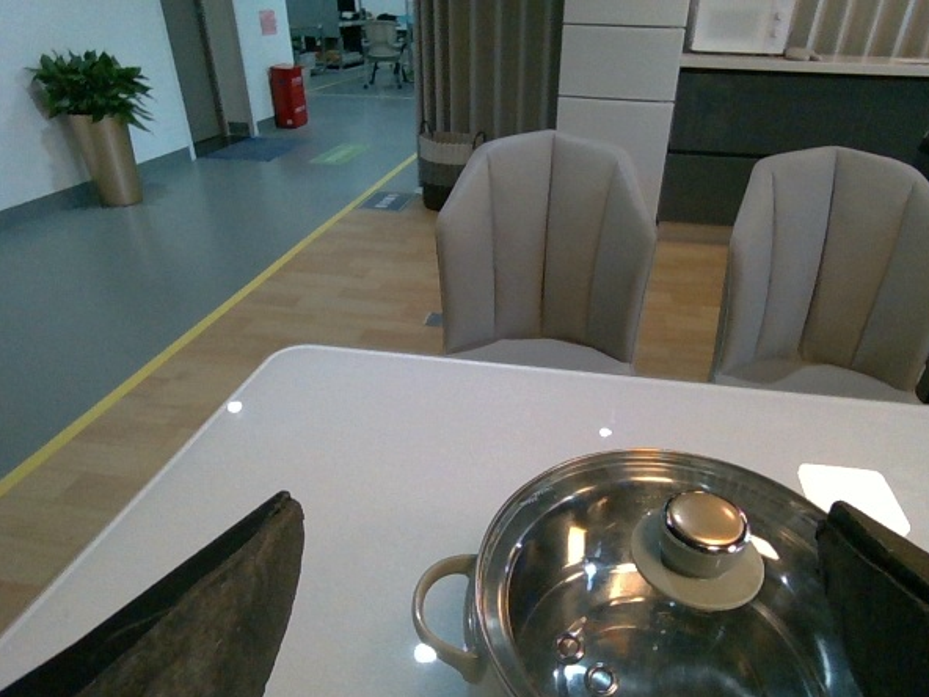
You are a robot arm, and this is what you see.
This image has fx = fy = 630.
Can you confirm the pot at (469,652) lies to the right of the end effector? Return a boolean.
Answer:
False
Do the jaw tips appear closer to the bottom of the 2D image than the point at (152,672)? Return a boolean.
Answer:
False.
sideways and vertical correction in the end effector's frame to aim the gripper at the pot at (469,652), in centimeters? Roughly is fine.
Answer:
2 cm to the left, then 22 cm down.
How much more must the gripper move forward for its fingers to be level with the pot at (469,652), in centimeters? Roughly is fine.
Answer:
14 cm.
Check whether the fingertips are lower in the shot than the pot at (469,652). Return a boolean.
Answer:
False.
